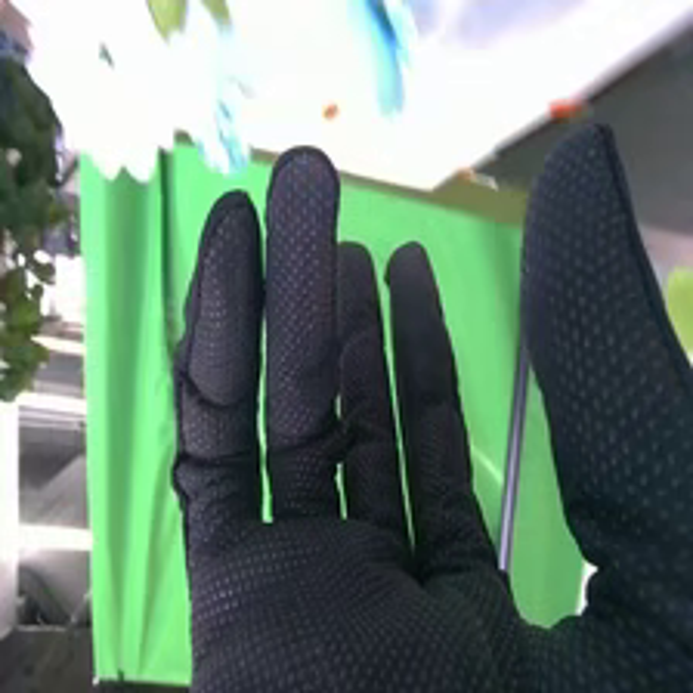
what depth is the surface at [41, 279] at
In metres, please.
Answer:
Roughly 2.49m
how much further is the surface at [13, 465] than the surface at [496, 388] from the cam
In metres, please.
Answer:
Roughly 1.63m
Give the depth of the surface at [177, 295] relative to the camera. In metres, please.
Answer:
Roughly 1.25m
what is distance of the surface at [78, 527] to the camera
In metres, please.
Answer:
Roughly 2.96m
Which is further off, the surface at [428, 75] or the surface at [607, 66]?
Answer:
The surface at [428, 75]
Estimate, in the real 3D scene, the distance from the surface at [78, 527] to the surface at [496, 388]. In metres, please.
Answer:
Roughly 3.40m
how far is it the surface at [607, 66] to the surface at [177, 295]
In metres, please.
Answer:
Roughly 1.32m
